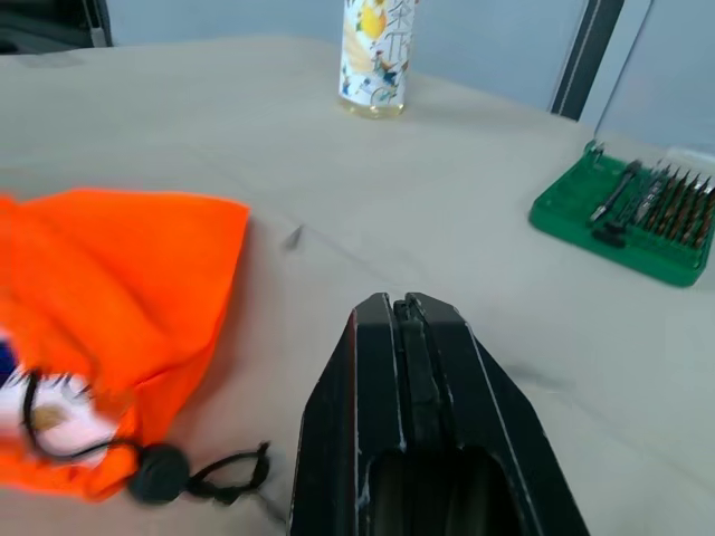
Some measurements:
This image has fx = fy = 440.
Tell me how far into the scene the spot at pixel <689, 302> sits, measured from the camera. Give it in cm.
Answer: around 25.3 centimeters
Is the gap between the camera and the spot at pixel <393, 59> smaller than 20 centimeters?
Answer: nope
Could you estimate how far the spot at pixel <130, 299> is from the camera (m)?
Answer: around 0.148 meters
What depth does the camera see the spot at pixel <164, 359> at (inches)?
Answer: around 5.4 inches
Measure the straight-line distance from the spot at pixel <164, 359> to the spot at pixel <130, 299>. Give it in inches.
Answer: around 1.1 inches
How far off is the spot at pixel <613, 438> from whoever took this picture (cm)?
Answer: around 17.4 centimeters
